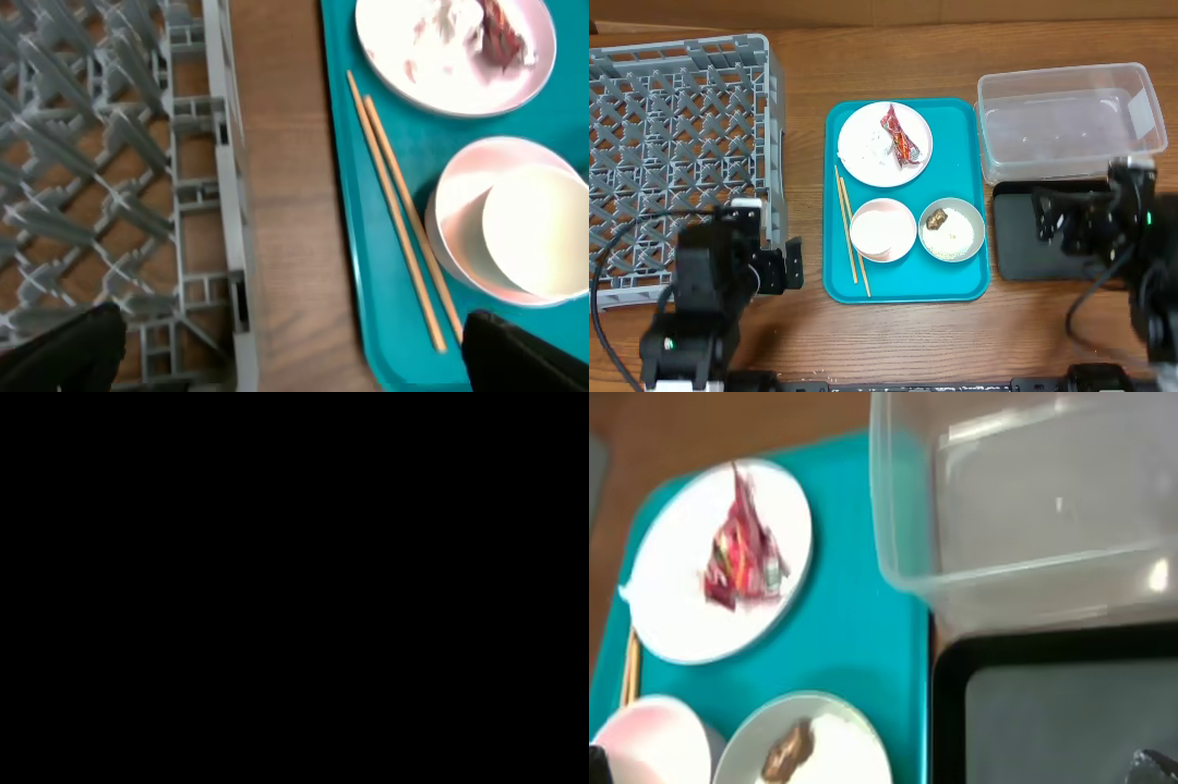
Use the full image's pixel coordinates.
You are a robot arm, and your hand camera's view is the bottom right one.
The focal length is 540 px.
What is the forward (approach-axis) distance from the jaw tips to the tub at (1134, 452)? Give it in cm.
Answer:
around 29.7 centimetres
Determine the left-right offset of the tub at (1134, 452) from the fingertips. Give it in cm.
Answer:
right by 18.2 centimetres
